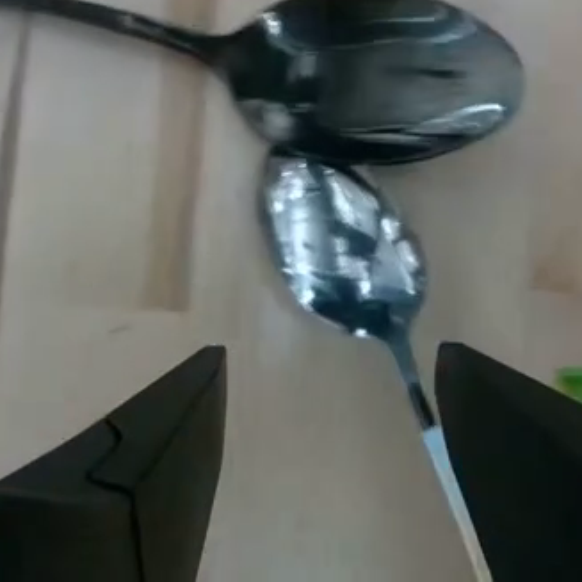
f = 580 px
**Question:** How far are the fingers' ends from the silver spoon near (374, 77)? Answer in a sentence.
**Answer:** Distance from the claw tips to the silver spoon near (374, 77) is estimated at 6.2 cm.

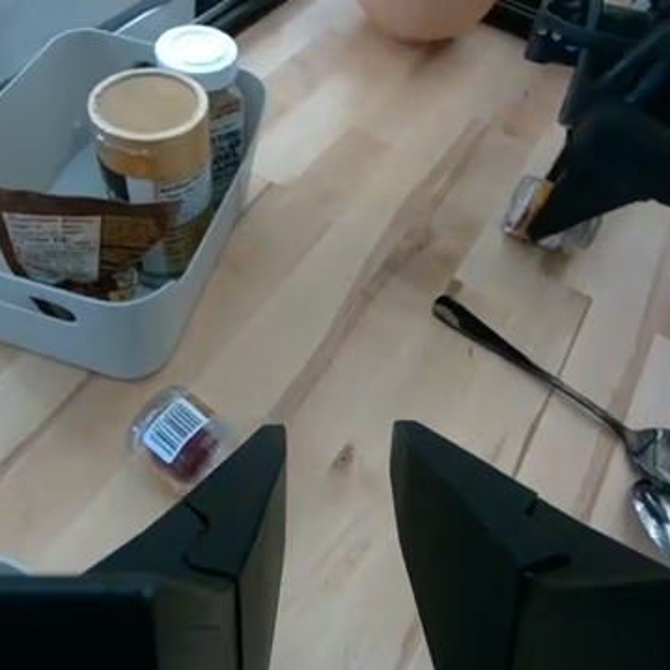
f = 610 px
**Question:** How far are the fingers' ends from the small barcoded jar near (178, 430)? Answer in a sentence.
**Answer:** Distance from the claw tips to the small barcoded jar near (178, 430) is estimated at 18.2 cm.

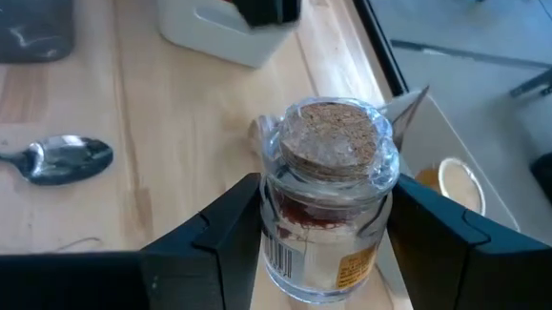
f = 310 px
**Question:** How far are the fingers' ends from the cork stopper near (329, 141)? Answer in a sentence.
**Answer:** Distance from the claw tips to the cork stopper near (329, 141) is estimated at 3.3 cm.

